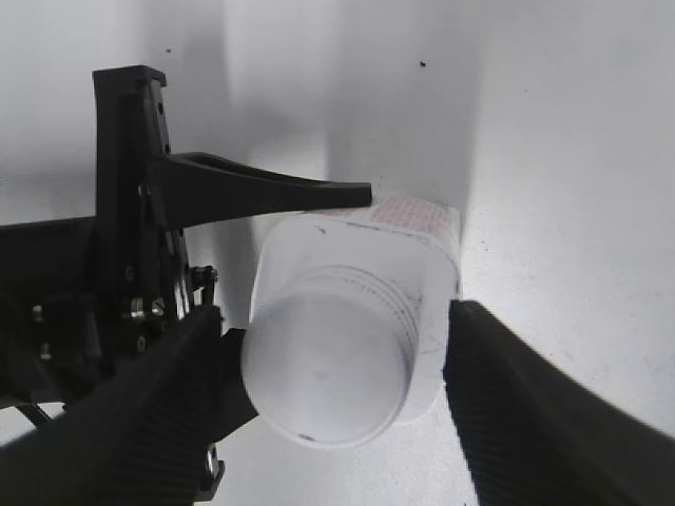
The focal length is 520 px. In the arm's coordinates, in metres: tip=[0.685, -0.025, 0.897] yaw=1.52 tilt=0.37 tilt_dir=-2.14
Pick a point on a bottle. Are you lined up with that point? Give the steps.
Bottle: at (354, 289)
Spot straight below the gripper: (334, 342)
Error right in the image: about 0.004 m
Error up in the image: about 0.013 m
Image right, in the arm's axes = (cos(yaw), sin(yaw)) = (cos(1.52), sin(1.52)) = (0.051, 0.999)
Image up, in the arm's axes = (-sin(yaw), cos(yaw)) = (-0.999, 0.051)
Move = error right * image right + error up * image up = 0.004 * (0.051, 0.999) + 0.013 * (-0.999, 0.051) = (-0.013, 0.005) m
Target = tip + move = (0.685, -0.025) + (-0.013, 0.005) = (0.672, -0.020) m
Length of the move = sqrt((-0.013)^2 + 0.005^2) = 0.014 m
Lined up (within 0.02 m)? 0.014 < 0.02, so yes
